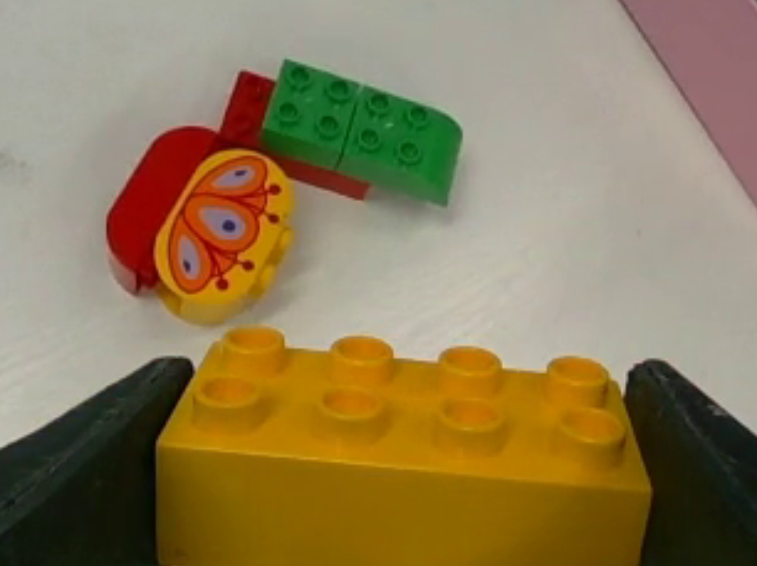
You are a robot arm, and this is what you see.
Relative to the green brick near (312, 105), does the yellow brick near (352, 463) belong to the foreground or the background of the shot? The foreground
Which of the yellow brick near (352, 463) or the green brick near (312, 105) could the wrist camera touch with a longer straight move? The green brick
